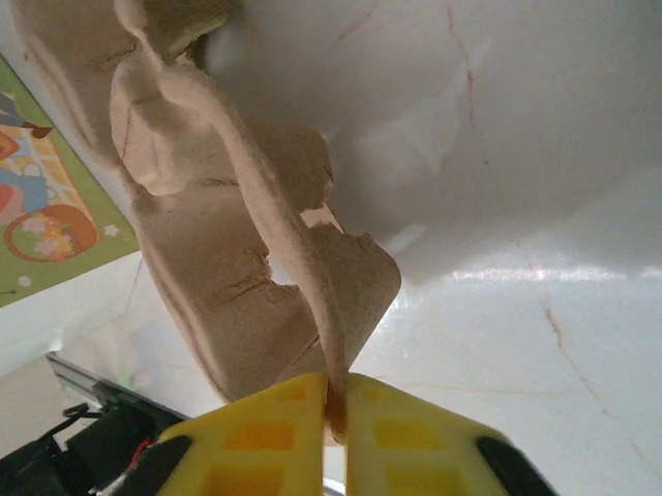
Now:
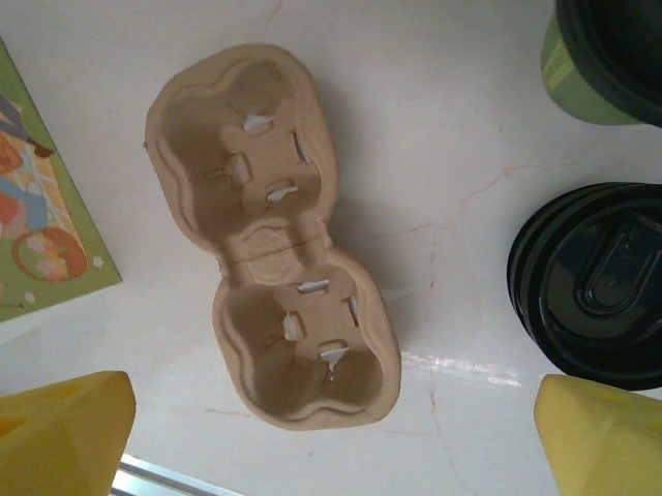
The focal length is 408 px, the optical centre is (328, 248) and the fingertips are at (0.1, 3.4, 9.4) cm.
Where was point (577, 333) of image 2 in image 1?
out of view
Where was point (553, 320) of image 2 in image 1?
out of view
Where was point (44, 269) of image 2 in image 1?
[44, 249]
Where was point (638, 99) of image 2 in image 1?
out of view
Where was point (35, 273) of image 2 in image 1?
[32, 255]
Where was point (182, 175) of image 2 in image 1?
[60, 74]
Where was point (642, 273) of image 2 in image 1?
out of view
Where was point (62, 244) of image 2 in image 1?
[66, 220]
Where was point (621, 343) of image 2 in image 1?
out of view
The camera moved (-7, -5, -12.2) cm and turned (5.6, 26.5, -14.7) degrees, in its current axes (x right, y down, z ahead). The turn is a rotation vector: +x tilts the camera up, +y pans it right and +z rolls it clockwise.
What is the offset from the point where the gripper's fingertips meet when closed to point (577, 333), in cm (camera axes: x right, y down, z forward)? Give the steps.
In image 1: out of view, so can't triangulate
Estimated depth ≈ 19.3 cm
Right of the camera = (x − centre x) × depth / focal length = (577 − 328) × 19.3 / 408 = 11.8 cm
Down from the camera = (y − centre y) × depth / focal length = (333 − 248) × 19.3 / 408 = 4.0 cm
Offset = (right, down, depth) − fingertips = (11.8, 4.0, 19.3) − (0.1, 3.4, 9.4) = (11.7, 0.6, 9.9) cm
Between the fingers? no
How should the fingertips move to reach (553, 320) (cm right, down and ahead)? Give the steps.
In image 1: out of view, so can't triangulate
Estimated depth ≈ 19.4 cm
Right of the camera = (x − centre x) × depth / focal length = (553 − 328) × 19.4 / 408 = 10.7 cm
Down from the camera = (y − centre y) × depth / focal length = (320 − 248) × 19.4 / 408 = 3.4 cm
Offset = (right, down, depth) − fingertips = (10.7, 3.4, 19.4) − (0.1, 3.4, 9.4) = (10.6, 0.0, 10.0) cm
Between the fingers? no
